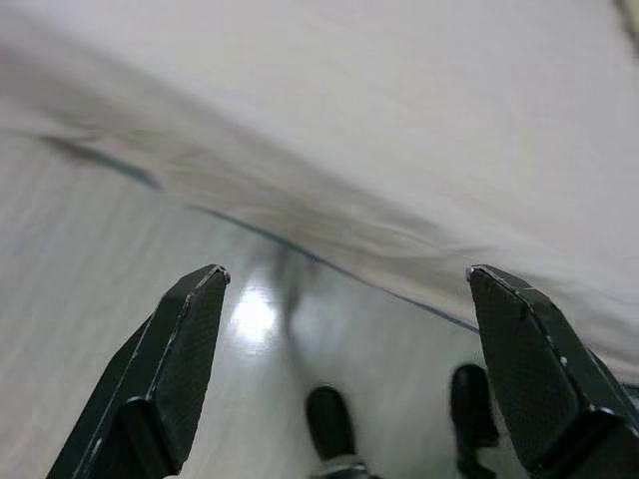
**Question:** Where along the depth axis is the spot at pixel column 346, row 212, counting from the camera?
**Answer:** about 35.9cm

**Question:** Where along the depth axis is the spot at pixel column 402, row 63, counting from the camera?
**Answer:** about 33.6cm

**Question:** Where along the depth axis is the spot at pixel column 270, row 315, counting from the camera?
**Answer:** about 68.3cm

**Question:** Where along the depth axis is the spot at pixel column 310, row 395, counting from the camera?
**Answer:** about 66.5cm

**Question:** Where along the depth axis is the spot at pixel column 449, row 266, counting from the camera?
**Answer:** about 36.9cm

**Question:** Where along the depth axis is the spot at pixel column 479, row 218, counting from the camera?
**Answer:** about 33.1cm

